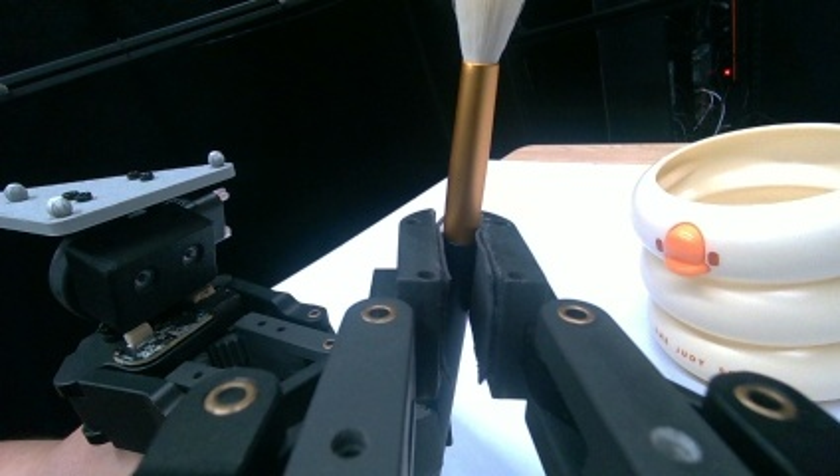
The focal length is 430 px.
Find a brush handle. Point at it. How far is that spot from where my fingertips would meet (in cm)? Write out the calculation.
Where the fingertips would meet: pixel (453, 262), depth: about 11.2 cm
Brush handle: pixel (480, 74), depth: about 9.1 cm
Forward = object depth - fingertip depth = 9.1 - 11.2 = -2.1 cm
Right of the fingertips: about 0.4 cm
Down from the fingertips: about -4.1 cm
Total distance = sqrt(forward^2 + right^2 + down^2) = sqrt((-2.1)^2 + 0.4^2 + (-4.1)^2) = 4.6 cm
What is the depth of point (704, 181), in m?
0.23
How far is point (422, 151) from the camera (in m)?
1.46
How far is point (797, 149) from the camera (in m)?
0.20
